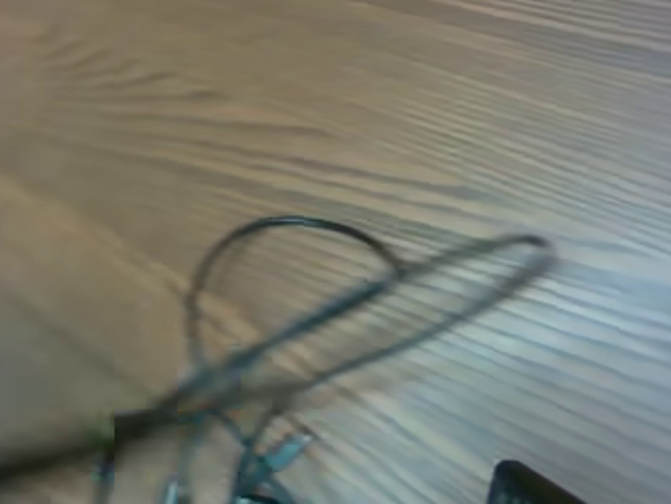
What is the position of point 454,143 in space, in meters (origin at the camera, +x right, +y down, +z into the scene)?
(0.063, -0.059, 0.365)

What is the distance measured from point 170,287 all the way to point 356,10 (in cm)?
20.8

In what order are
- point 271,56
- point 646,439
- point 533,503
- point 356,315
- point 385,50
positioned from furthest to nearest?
point 271,56 > point 385,50 > point 356,315 > point 646,439 > point 533,503

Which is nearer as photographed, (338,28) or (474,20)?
(474,20)

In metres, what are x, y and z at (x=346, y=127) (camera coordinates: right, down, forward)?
(0.005, -0.074, 0.387)

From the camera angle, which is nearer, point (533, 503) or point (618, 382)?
point (533, 503)

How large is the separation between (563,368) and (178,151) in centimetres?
26.5

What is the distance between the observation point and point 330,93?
39.5cm

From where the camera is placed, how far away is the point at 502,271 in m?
0.34

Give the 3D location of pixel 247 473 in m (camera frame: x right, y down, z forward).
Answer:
(-0.051, 0.127, 0.365)

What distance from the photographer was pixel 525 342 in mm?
334

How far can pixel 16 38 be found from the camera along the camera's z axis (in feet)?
1.63

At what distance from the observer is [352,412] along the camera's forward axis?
1.159 ft

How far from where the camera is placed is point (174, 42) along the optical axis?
1.451ft

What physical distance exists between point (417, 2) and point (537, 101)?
3.72 inches

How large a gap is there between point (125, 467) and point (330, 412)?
0.14 metres

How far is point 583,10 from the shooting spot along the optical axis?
35.8 cm

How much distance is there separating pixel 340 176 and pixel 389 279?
0.07m

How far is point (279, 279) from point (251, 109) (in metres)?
0.11

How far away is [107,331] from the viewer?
414 mm

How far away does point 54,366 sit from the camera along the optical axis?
422mm

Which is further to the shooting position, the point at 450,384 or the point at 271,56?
the point at 271,56

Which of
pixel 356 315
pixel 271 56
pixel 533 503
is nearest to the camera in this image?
pixel 533 503
